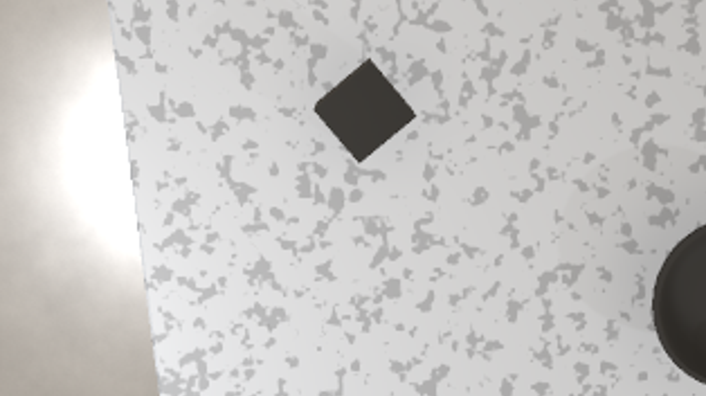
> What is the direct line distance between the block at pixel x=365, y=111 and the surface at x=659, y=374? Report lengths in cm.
~22 cm.
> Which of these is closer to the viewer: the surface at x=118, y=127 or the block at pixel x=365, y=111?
The block at pixel x=365, y=111.
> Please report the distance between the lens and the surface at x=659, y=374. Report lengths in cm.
~46 cm.
